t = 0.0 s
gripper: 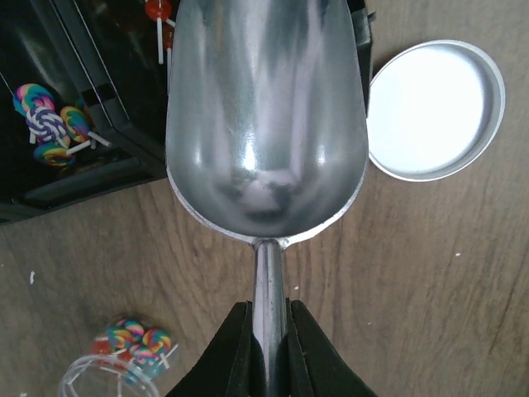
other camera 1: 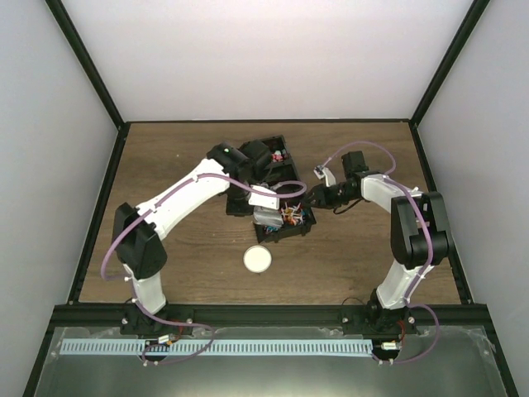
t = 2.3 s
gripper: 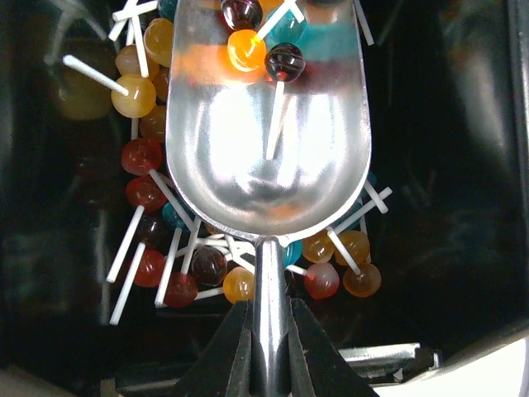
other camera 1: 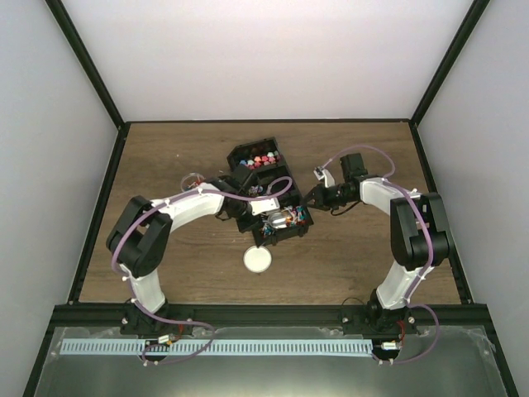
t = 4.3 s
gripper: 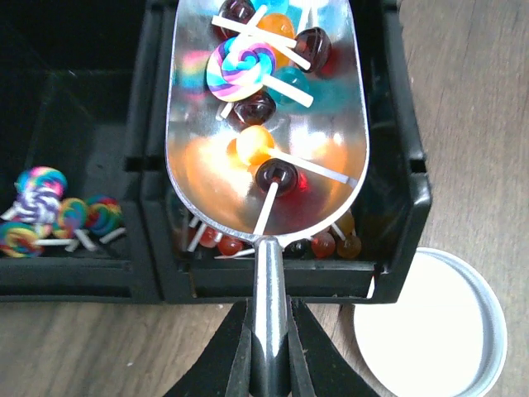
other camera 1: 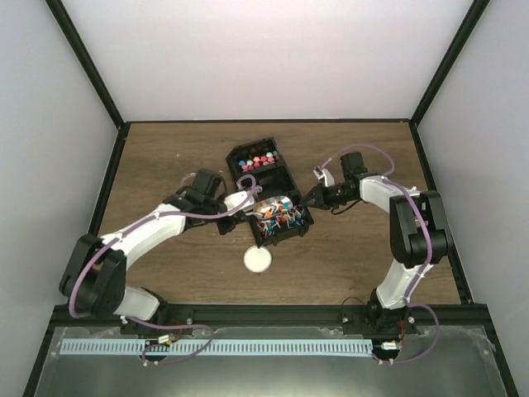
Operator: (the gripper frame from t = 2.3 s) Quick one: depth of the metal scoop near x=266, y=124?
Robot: 10.2 cm
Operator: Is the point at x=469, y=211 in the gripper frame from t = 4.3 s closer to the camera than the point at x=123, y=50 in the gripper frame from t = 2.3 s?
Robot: no
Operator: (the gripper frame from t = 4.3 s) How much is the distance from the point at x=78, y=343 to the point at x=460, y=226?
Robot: 24.7 cm
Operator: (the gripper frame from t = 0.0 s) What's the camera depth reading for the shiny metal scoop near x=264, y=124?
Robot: 9.8 cm
